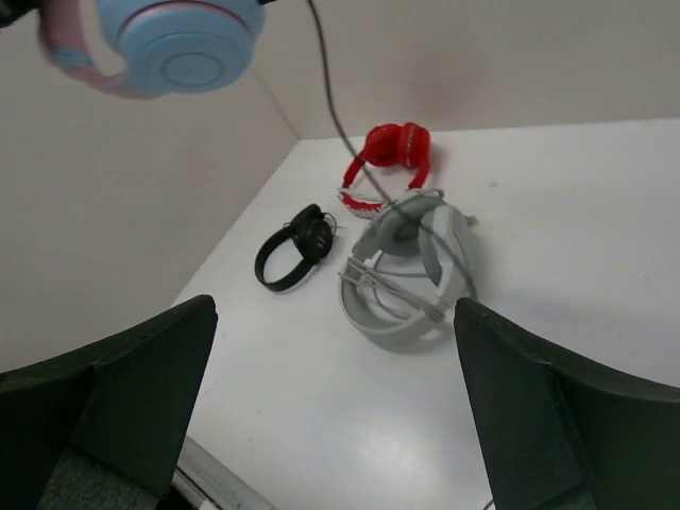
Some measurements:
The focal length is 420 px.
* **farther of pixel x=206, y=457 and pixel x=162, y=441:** Pixel x=206, y=457.
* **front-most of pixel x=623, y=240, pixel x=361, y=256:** Pixel x=623, y=240.
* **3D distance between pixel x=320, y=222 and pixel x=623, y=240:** 44.8 centimeters.
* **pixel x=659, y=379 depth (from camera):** 40.2 centimeters.
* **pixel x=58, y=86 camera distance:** 68.9 centimeters.
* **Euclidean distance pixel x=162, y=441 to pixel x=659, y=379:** 46.4 centimeters.
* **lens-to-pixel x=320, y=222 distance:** 73.0 centimeters.
